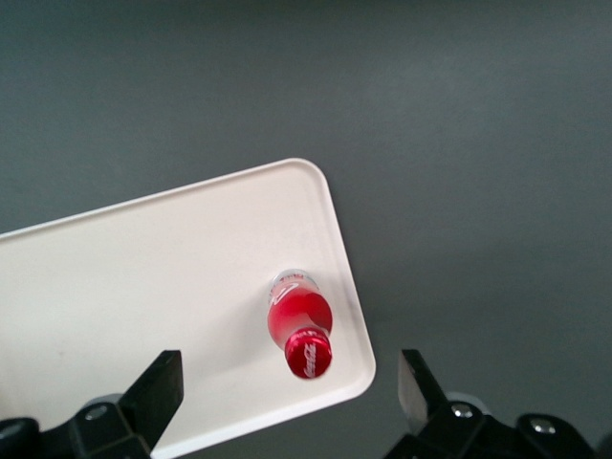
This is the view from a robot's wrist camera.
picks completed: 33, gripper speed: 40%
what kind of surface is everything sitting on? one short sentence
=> It's a plain, dark grey flat surface.
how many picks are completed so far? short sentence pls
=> 33 picks are completed so far.
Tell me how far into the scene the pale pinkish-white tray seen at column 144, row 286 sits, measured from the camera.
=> about 14.8 inches
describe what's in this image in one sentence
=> A small red Coca-Cola bottle stands near the corner of a pale tray on a dark grey surface, with two black gripper fingers at the bottom edge.
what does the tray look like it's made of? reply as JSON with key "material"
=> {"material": "plastic"}
